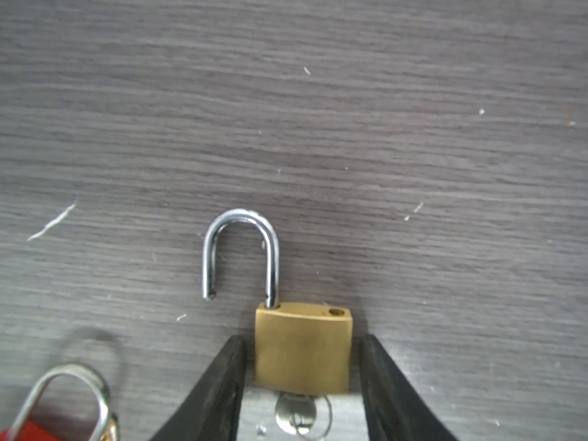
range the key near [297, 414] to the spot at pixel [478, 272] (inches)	3.5
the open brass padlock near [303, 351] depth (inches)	3.5
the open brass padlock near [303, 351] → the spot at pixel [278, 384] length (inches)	0.6
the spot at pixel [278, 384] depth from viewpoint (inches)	3.6
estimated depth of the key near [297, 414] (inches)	4.0
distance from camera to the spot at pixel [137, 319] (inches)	4.0
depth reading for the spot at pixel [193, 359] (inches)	4.0
